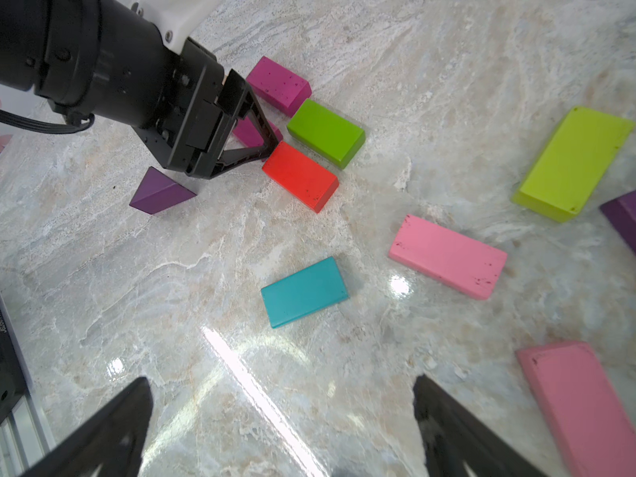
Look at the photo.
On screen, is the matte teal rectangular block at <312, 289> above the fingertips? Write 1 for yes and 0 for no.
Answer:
1.
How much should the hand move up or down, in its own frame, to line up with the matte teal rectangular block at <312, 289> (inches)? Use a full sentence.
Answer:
The up/down offset of the matte teal rectangular block at <312, 289> from the tool axis, in gripper coordinates, is 1.1 inches down.
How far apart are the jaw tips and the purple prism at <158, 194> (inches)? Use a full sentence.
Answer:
The distance separating the purple prism at <158, 194> from the fingertips is 8.4 inches.
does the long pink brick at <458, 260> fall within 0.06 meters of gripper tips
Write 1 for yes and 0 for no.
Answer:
0
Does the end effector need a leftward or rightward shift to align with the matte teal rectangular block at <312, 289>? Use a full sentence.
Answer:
Aligning the TCP with the matte teal rectangular block at <312, 289> requires a shift to the right.
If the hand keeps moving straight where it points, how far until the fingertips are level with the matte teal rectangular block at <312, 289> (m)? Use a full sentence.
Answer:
The along-axis distance from the fingertips to the matte teal rectangular block at <312, 289> works out to 0.095 meters.
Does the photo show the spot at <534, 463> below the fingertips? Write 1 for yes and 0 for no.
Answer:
1.
